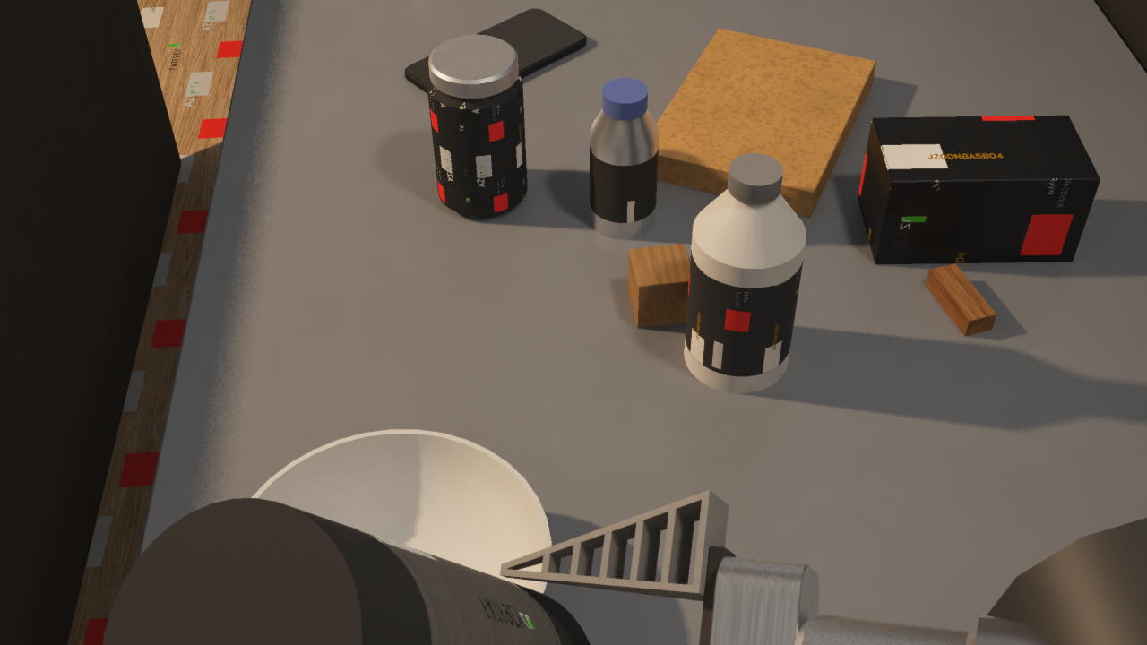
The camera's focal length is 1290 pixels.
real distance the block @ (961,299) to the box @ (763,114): 22 cm
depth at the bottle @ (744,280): 73 cm
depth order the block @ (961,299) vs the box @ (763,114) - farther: the box
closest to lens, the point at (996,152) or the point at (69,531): the point at (996,152)
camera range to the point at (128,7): 174 cm
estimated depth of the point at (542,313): 85 cm
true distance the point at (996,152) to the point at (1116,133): 19 cm
